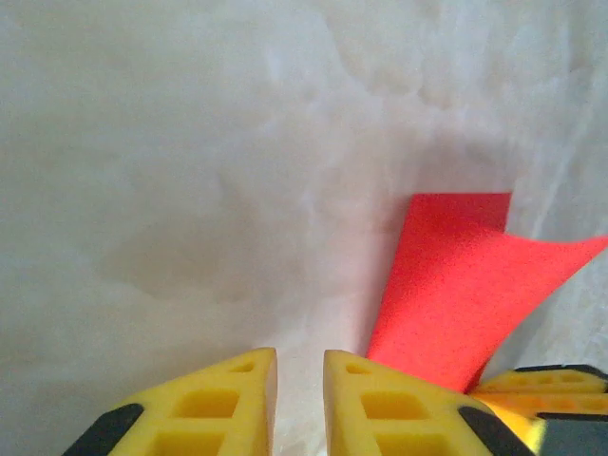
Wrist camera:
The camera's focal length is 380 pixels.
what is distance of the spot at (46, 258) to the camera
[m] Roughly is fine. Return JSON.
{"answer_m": 0.07}

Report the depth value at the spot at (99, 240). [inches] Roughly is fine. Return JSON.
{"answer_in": 3}

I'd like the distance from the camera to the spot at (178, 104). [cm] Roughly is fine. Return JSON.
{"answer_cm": 7}

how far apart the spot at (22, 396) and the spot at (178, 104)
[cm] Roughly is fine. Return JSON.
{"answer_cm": 6}

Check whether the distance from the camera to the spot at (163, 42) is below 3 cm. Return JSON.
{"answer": false}

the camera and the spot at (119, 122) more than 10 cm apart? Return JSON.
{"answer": false}

